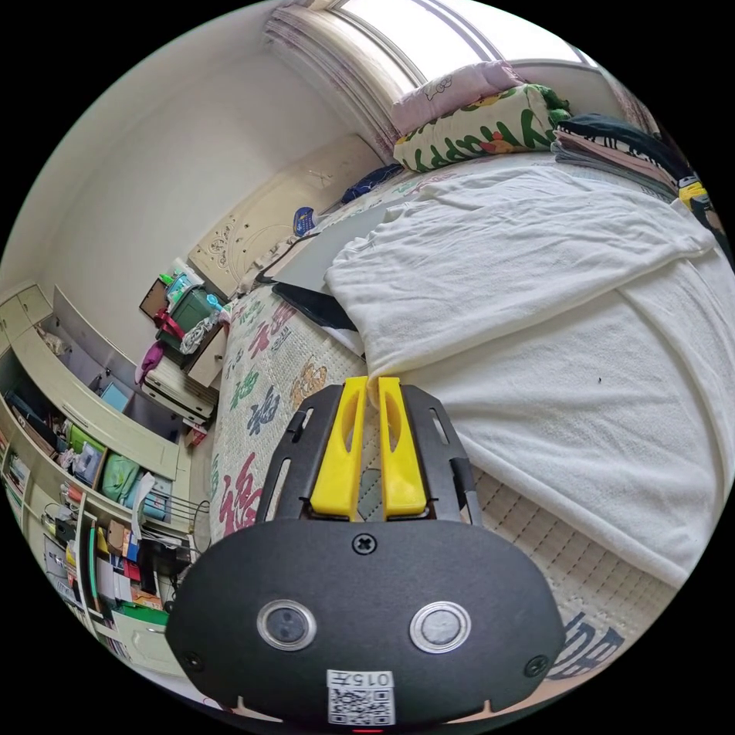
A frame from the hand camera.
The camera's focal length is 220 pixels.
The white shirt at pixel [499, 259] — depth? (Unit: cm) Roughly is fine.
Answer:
21
